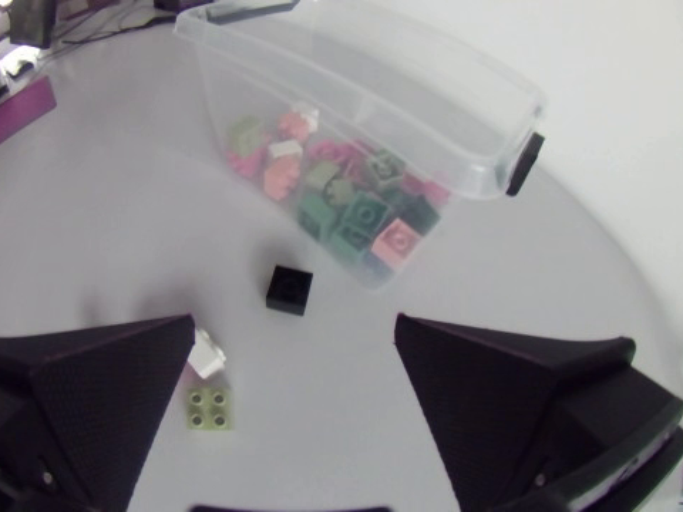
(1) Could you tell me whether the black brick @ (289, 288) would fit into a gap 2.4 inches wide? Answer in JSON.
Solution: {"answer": true}
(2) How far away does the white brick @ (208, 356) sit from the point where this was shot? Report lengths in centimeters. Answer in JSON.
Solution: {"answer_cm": 21}
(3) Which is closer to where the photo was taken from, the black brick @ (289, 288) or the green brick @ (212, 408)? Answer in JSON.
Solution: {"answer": "green brick"}
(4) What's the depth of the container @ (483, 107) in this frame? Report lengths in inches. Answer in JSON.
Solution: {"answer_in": 10}
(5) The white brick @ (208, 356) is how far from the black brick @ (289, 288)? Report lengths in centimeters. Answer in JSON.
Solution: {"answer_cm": 8}
